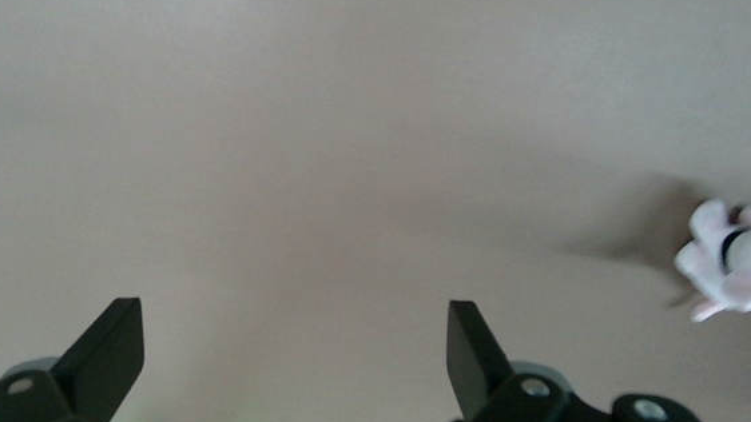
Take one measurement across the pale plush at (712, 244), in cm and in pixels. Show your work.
True size: about 14.1 cm
Opposite edges: (712, 199), (712, 315)
Size in pixels = 315 - 199 = 116 px
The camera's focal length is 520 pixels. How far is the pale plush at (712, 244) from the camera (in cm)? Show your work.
Distance from the camera = focal length * true size / size in pixels = 520 * 14.1 / 116 = 63.2 cm
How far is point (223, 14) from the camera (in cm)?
60.4
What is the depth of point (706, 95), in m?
0.609
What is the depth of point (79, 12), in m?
0.607
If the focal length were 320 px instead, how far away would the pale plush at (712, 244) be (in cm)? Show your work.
Distance from the camera = focal length * true size / size in pixels = 320 * 14.1 / 116 = 38.9 cm
